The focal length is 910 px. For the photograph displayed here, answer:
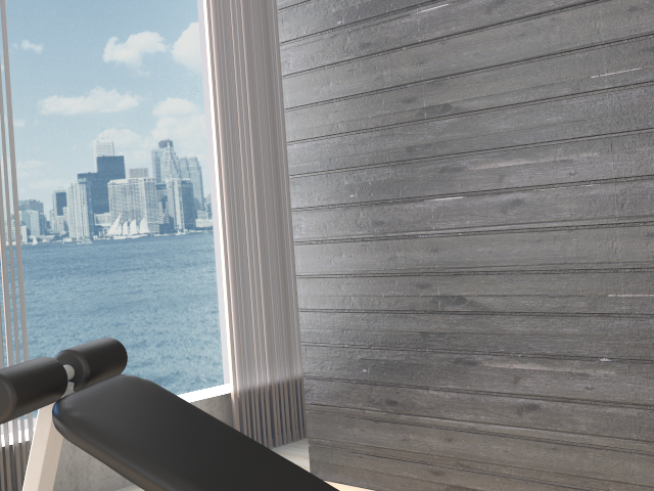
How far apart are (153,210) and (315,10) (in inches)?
1163

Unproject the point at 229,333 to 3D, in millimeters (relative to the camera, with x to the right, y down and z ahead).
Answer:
(-409, 369, 3788)

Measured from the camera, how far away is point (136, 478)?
4.54 ft

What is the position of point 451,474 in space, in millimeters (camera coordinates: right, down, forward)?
(402, 744, 3015)

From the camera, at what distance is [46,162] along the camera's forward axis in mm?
30991

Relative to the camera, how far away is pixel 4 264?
3034mm

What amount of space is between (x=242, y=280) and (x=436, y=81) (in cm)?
134

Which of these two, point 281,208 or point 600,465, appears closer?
point 600,465

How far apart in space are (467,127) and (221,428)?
155 cm

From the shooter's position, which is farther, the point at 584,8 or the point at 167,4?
the point at 167,4

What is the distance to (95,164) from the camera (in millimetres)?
31519

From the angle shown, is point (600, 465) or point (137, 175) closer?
point (600, 465)

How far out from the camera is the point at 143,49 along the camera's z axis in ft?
105

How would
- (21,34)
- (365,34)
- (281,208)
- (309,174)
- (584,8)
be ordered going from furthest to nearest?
1. (21,34)
2. (281,208)
3. (309,174)
4. (365,34)
5. (584,8)

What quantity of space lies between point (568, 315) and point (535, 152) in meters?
0.49

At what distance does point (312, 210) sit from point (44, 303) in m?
29.4

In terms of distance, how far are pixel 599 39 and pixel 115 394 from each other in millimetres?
1729

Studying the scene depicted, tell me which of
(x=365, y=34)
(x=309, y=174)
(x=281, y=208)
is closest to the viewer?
(x=365, y=34)

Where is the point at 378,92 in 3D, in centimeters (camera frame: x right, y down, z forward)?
(18, -53, 312)

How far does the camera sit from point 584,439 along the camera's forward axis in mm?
2695

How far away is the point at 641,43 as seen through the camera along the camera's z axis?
250cm

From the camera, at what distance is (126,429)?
1.46m

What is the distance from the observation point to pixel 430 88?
2966mm
